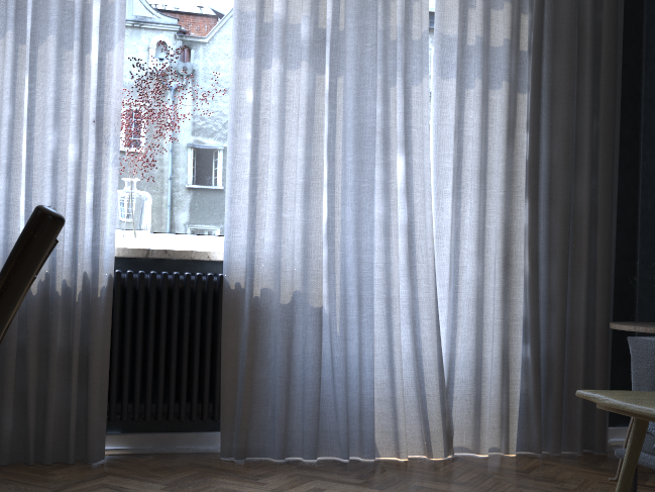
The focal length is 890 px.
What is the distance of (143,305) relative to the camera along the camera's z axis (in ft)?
11.5

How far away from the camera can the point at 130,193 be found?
3.61 m

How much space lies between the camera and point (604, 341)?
4.08 m

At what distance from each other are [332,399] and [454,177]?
108cm

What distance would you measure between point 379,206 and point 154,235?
0.98m

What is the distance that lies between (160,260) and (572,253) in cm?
183

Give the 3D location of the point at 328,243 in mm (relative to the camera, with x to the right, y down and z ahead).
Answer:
(3, -8, 3674)

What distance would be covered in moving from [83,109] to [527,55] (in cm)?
194

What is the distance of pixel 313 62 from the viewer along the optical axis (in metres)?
3.69

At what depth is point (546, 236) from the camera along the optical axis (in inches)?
160

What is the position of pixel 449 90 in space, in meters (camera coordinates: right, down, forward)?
(0.53, -0.67, 3.90)

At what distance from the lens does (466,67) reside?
389 centimetres

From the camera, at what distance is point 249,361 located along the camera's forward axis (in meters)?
3.56

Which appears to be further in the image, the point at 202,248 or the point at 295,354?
the point at 202,248

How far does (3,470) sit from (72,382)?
40cm

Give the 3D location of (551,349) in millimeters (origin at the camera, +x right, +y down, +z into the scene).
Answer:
(995, 459, 4042)

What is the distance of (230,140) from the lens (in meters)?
3.61

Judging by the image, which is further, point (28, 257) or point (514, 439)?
point (514, 439)

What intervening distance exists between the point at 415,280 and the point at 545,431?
95 cm

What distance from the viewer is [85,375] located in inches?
135

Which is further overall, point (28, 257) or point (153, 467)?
point (153, 467)

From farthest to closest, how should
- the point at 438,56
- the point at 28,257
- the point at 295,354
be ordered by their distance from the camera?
1. the point at 438,56
2. the point at 295,354
3. the point at 28,257

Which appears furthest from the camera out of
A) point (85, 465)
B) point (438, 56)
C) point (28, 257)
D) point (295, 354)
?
point (438, 56)
